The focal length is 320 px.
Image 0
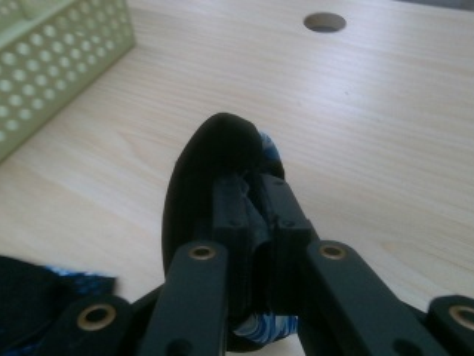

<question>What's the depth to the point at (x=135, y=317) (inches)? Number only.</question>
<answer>2.3</answer>
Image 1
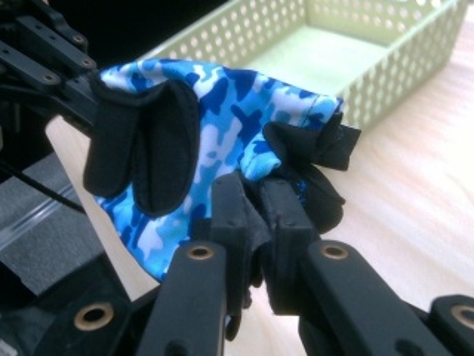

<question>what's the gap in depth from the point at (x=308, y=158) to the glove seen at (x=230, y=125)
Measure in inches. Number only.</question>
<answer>1.2</answer>
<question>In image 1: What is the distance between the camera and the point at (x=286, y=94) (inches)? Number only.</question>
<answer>4.0</answer>
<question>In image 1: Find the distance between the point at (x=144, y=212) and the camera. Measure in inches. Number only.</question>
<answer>5.8</answer>
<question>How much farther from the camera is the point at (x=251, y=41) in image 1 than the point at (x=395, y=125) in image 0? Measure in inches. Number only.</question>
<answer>4.7</answer>
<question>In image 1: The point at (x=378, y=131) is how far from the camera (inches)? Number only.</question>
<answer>12.1</answer>
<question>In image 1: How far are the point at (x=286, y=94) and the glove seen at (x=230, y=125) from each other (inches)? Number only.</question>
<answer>1.5</answer>
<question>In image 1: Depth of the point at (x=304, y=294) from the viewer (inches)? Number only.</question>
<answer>2.9</answer>
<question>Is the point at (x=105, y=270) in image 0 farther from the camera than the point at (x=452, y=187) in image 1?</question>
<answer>No</answer>
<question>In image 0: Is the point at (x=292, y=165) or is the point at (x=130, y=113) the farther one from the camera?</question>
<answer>point at (x=130, y=113)</answer>
